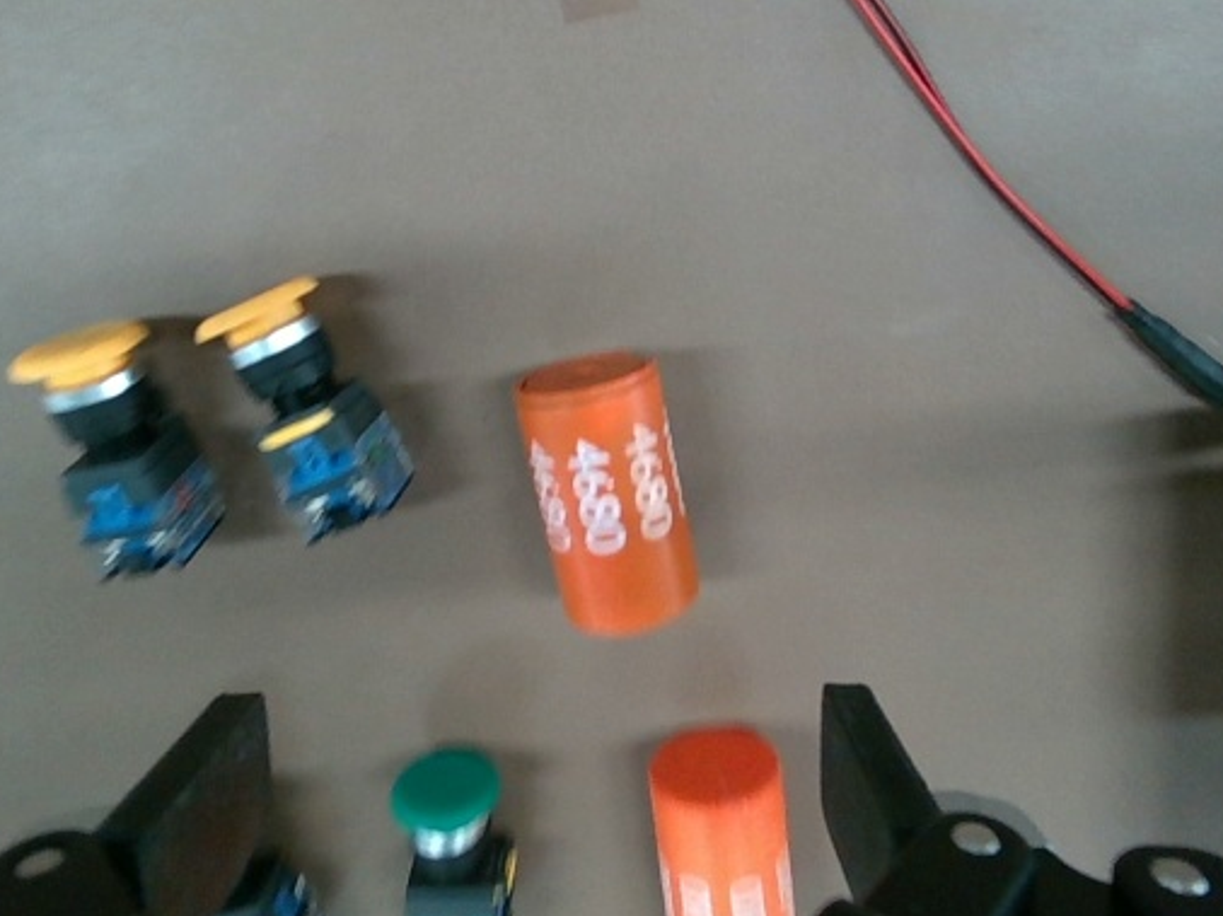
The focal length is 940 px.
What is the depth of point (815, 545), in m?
0.326
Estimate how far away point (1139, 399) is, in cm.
30.8
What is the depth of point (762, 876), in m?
0.310
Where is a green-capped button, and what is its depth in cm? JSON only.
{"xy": [448, 806], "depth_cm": 32.3}
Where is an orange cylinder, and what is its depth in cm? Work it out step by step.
Location: (726, 825)
Edges: (656, 831), (786, 822)
Apparent size = √((786 − 656)² + (831 − 822)²) = 130 px
Actual size ≈ 4.4 cm
Depth = focal length × actual size / apparent size = 940 × 4.4 / 130 = 31.8 cm
